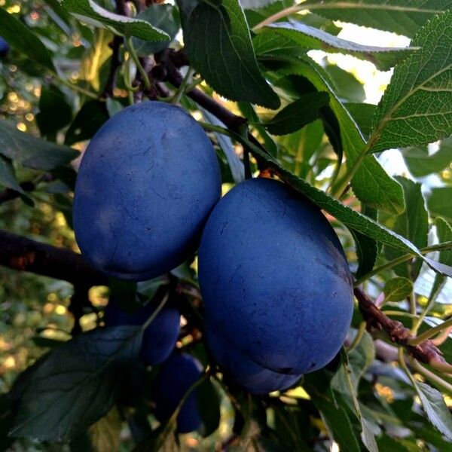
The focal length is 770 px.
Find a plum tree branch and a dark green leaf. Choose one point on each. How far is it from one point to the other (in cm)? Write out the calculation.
Plum tree branch: at (399, 333), depth ≈ 20.3 cm
Dark green leaf: at (352, 144), depth ≈ 20.2 cm
Gap across the image ≈ 5.2 cm
Depth gap = 20.3 − 20.2 = 0.1 cm
Total distance = √(gap across the image² + depth gap²) = √(5.2² + 0.1²) = 5.2 cm
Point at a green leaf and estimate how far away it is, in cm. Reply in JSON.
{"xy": [346, 212], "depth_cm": 17.6}
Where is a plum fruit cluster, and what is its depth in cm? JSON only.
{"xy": [236, 255], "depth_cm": 18.3}
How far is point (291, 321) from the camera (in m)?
0.18
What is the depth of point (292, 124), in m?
0.21
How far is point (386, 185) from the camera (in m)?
0.20
